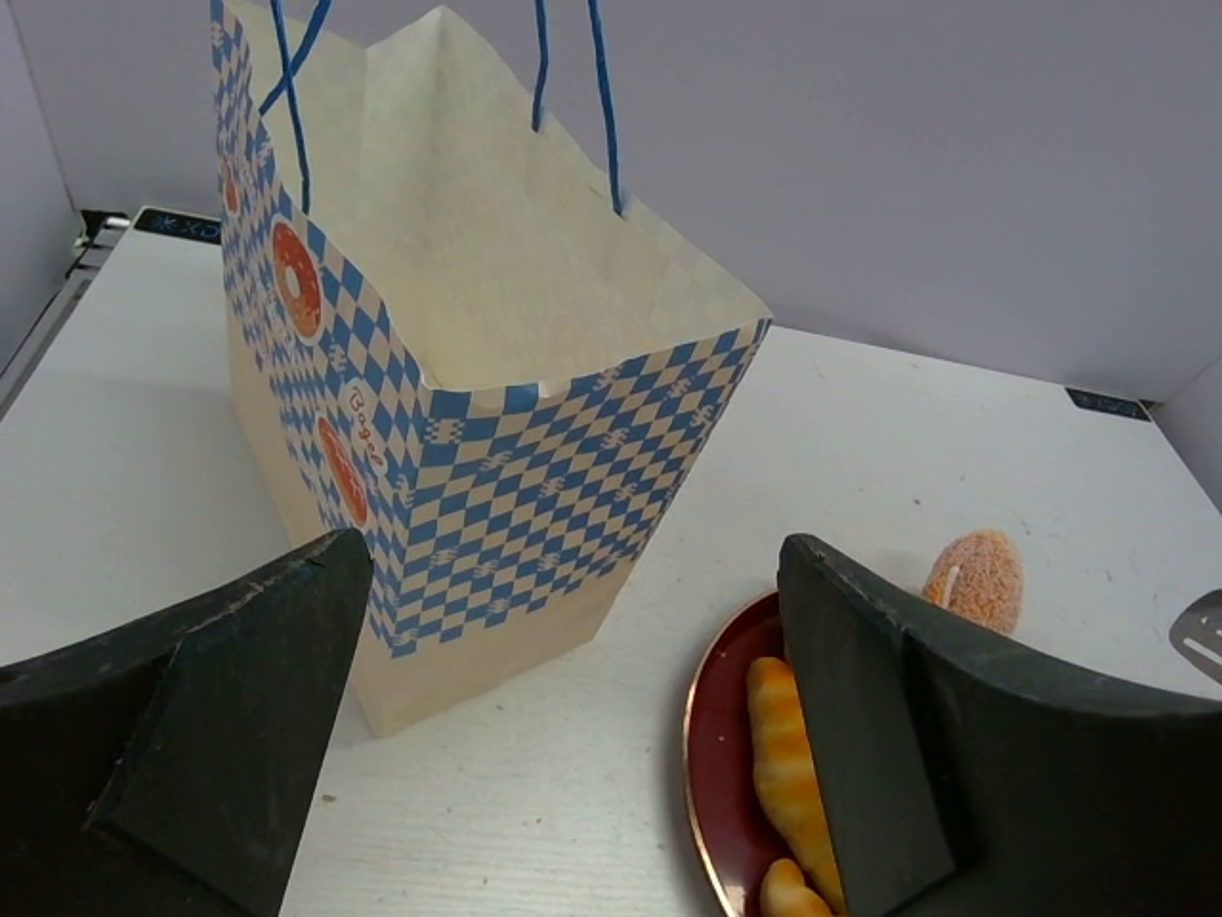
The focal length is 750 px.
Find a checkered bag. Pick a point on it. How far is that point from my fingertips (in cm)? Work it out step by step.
Where the fingertips would meet: pixel (569, 550), depth ≈ 14.9 cm
Checkered bag: pixel (489, 362), depth ≈ 49.3 cm
Ahead = object depth - fingertip depth = 49.3 - 14.9 = 34.4 cm
Right of the fingertips ≈ -6.5 cm
Down from the fingertips ≈ -8.5 cm
Straight-line distance = √(ahead² + right² + down²) = √(34.4² + (-6.5)² + (-8.5)²) = 36.0 cm
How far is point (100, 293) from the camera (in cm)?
58.4
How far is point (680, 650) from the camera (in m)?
0.512
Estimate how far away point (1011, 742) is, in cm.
6.6
